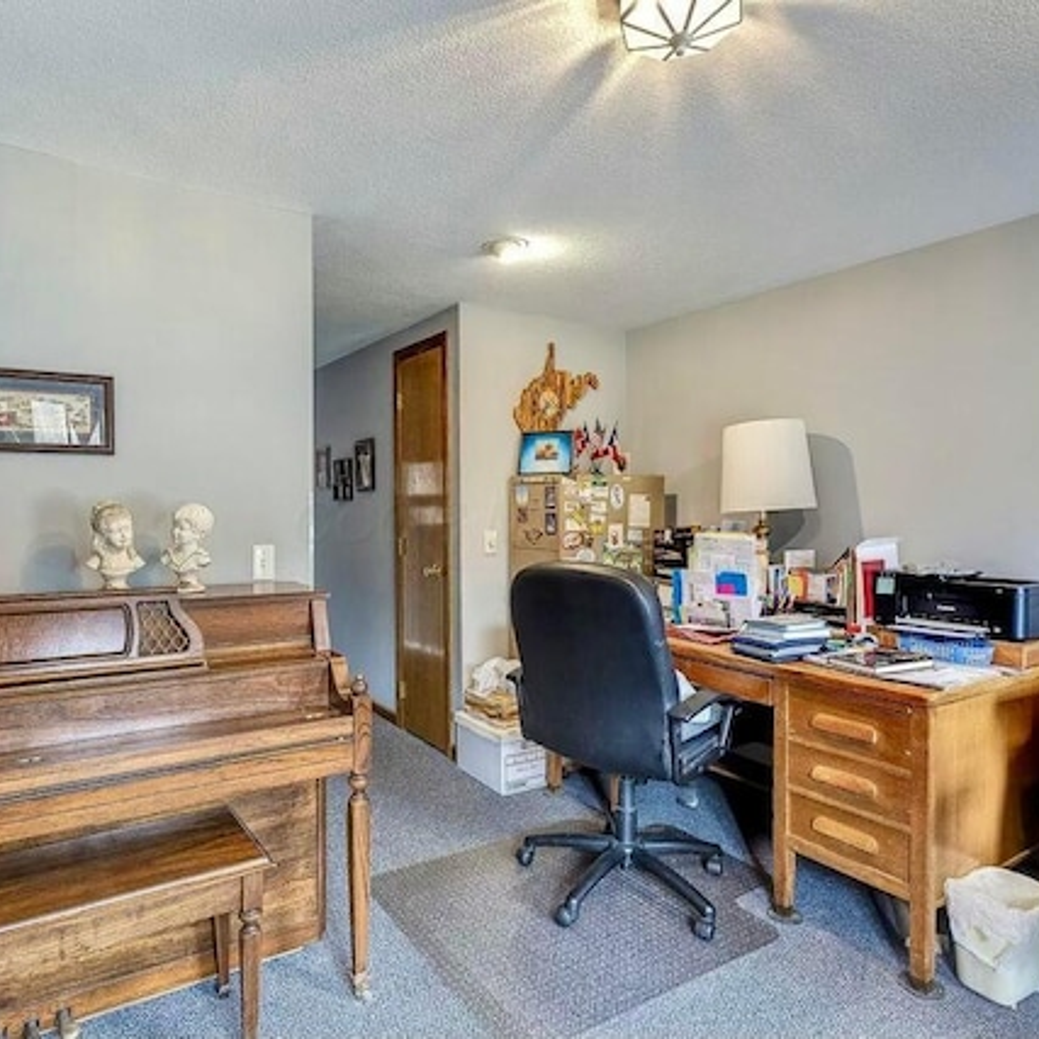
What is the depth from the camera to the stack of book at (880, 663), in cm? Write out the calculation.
Opposite edges: (815, 656), (932, 667)
Real span parallel to the image plane ≈ 35.2 cm
Span in pixels = √((932 - 815)² + (667 - 656)²) = 118 px
Focal length ≈ 720 px
Depth = focal length × real span / span in pixels = 720 × 35.2 / 118 = 214.8 cm
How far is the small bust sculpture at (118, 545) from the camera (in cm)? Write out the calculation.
Opposite edges: (114, 502), (114, 589)
Real span parallel to the image plane ≈ 22.5 cm
Span in pixels = 589 - 502 = 87 px
Depth = focal length × real span / span in pixels = 720 × 22.5 / 87 = 186.2 cm
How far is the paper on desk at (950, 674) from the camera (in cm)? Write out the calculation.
Opposite edges: (888, 672), (991, 679)
Real span parallel to the image plane ≈ 28.9 cm
Span in pixels = √((991 - 888)² + (679 - 672)²) = 103 px
Depth = focal length × real span / span in pixels = 720 × 28.9 / 103 = 202.0 cm
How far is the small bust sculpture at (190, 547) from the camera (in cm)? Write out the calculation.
Opposite edges: (200, 503), (178, 590)
Real span parallel to the image plane ≈ 24.1 cm
Span in pixels = √((200 - 178)² + (590 - 503)²) = 90 px
Depth = focal length × real span / span in pixels = 720 × 24.1 / 90 = 192.8 cm
